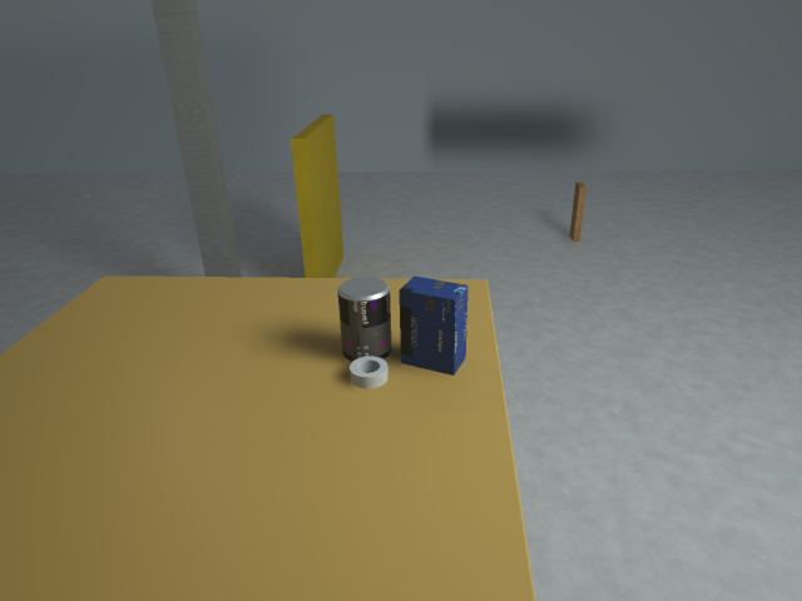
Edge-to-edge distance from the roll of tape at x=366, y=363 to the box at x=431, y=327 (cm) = 3.0
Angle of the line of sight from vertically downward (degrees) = 63
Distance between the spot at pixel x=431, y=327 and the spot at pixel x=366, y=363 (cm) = 10.8
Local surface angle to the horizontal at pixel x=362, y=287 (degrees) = 0
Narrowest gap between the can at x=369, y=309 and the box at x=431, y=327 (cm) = 2.2
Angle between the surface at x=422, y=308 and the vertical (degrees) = 0
